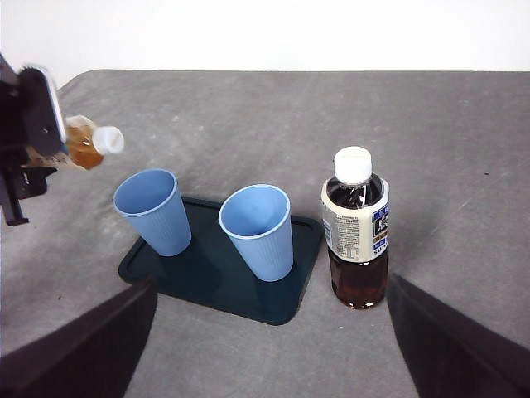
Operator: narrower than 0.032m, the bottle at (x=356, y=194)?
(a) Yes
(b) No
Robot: b
